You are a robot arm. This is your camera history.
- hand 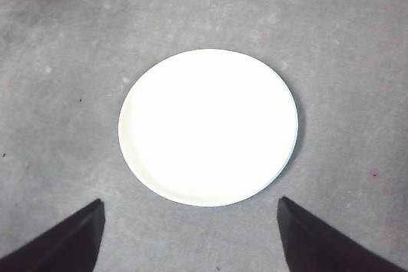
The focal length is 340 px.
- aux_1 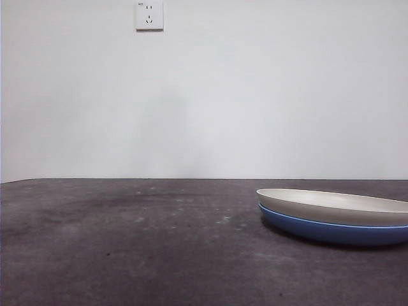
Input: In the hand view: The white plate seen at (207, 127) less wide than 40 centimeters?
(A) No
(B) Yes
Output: B
